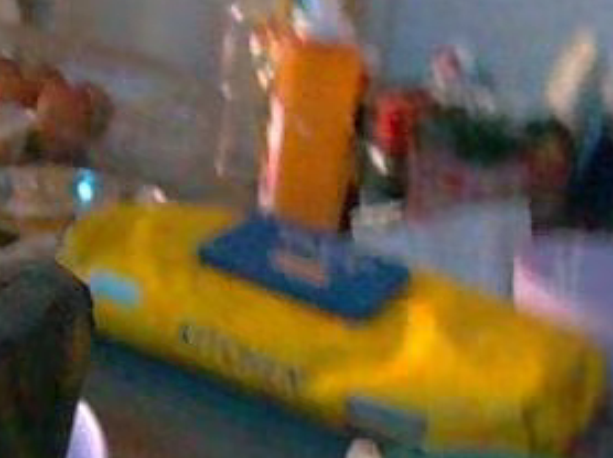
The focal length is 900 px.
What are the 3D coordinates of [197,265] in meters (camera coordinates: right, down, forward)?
(-0.049, 0.017, 0.407)

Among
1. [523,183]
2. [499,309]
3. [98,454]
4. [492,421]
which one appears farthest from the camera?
[523,183]

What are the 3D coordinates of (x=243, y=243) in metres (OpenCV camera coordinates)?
(-0.030, 0.007, 0.424)

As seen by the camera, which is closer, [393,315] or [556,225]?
[393,315]

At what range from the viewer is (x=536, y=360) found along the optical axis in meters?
0.353

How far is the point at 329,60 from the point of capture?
519 millimetres

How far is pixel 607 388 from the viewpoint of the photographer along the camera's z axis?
0.409 m

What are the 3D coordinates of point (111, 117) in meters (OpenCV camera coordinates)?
(-0.164, -0.093, 0.763)

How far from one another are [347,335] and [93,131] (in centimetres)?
44.1

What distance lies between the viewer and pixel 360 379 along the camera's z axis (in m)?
0.350

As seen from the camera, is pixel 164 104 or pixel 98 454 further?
pixel 164 104

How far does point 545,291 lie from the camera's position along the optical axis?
42.9 cm

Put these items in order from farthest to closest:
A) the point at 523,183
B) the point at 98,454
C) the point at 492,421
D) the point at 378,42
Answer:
the point at 378,42
the point at 523,183
the point at 492,421
the point at 98,454

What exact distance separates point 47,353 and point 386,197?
493 millimetres

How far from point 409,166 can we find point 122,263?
206 mm

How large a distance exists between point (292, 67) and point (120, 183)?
0.150 metres

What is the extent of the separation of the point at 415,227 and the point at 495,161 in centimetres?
6.2

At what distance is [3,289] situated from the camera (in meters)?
0.081

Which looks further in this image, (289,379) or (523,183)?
(523,183)

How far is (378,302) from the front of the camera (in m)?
0.389

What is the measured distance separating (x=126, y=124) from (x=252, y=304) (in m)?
0.416

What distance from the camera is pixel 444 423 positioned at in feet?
1.078

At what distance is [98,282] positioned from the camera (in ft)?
1.321
